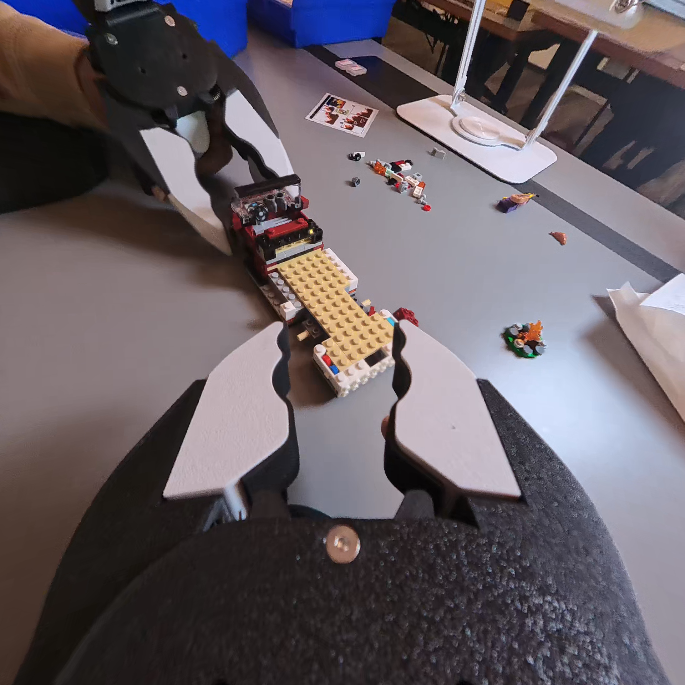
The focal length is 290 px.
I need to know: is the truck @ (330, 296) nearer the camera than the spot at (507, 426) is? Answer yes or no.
No.
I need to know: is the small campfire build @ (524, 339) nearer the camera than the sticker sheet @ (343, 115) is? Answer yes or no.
Yes.
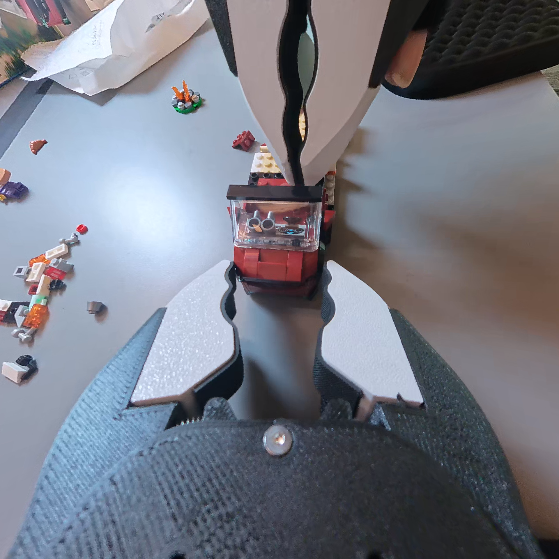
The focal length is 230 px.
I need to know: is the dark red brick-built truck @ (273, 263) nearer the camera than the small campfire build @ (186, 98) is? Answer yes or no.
Yes.
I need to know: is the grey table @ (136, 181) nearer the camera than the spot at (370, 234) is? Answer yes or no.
No.
